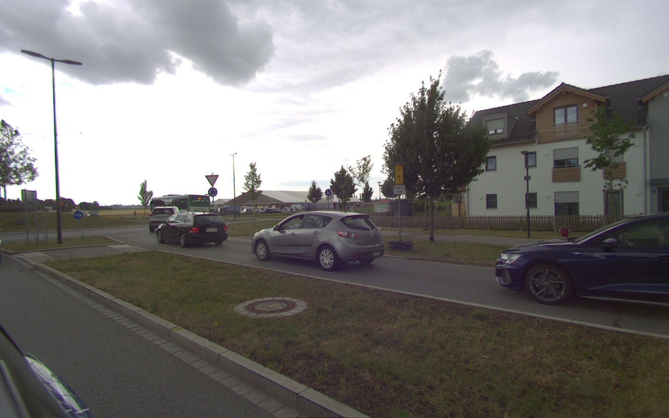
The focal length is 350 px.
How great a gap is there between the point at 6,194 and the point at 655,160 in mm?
48699

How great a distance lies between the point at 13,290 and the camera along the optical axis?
6.92 m

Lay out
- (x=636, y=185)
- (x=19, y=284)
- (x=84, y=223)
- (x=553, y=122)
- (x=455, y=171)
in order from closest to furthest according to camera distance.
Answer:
(x=19, y=284) < (x=455, y=171) < (x=636, y=185) < (x=553, y=122) < (x=84, y=223)

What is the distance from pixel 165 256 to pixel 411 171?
374 inches

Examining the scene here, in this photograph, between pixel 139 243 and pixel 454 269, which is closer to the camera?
pixel 454 269

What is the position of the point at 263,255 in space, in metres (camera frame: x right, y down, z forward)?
(-1.91, 1.34, 10.06)

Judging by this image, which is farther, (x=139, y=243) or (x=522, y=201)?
(x=522, y=201)

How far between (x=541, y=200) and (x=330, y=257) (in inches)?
874

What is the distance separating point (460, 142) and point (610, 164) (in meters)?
10.2

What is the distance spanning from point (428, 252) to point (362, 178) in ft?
92.9

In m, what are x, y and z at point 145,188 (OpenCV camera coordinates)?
(-27.27, -2.75, 51.45)

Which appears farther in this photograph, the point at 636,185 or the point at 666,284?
the point at 636,185

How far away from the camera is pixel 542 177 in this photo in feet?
80.6

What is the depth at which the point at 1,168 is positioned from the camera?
30.1 metres

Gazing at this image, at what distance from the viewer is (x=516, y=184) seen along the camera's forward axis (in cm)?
2568

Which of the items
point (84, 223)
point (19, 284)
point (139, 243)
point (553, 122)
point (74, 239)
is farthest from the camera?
point (84, 223)

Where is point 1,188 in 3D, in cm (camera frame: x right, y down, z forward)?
(-2828, -159, 2999)

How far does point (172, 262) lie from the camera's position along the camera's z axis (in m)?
9.51

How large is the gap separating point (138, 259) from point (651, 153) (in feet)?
90.1

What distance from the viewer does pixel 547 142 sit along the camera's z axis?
79.7ft

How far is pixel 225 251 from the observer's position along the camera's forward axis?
13.1 meters

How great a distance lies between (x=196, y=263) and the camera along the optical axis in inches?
369

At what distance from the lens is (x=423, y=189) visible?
14.5m
